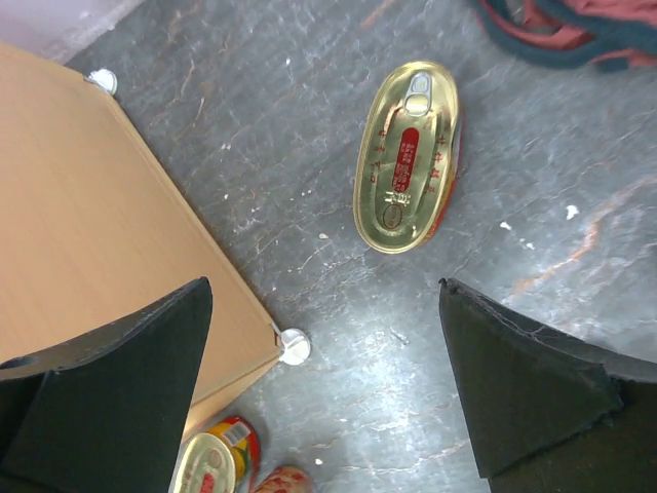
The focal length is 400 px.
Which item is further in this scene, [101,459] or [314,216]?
[314,216]

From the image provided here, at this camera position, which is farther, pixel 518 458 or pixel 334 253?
pixel 334 253

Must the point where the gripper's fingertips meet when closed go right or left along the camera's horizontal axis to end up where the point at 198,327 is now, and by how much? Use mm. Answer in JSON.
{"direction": "left", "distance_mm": 43}

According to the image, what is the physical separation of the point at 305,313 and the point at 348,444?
13.2cm

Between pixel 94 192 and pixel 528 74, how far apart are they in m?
0.369

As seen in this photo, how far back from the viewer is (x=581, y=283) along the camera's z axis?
0.985 feet

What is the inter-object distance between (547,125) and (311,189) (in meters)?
0.207

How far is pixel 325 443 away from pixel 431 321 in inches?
6.51

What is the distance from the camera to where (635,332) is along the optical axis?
287mm

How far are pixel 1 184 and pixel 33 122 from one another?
0.321 ft

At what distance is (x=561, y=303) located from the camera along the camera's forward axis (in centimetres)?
30.6

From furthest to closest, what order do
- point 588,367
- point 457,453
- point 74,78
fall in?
point 74,78 → point 457,453 → point 588,367

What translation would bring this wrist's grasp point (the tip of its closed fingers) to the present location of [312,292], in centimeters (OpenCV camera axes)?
(-1.4, 2.7, 24.5)

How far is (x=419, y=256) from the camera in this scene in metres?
0.350

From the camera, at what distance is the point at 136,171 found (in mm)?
416

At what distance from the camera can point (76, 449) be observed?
71 millimetres

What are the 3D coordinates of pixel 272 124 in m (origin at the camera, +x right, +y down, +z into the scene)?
(-0.057, -0.125, 0.406)

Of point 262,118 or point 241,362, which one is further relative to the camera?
point 262,118

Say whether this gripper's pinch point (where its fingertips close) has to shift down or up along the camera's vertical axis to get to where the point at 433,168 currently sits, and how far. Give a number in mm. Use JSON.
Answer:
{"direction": "up", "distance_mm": 76}

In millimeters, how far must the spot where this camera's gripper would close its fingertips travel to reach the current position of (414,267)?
217

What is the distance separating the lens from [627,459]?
0.060 metres

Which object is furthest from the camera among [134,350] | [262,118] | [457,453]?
[262,118]

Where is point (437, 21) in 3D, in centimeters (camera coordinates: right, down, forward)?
(9.3, -19.2, 33.6)

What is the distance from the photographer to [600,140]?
292mm

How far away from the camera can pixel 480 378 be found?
4.33 inches

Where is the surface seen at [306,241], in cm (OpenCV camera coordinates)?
(-2.2, -0.6, 39.5)

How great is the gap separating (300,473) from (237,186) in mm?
302
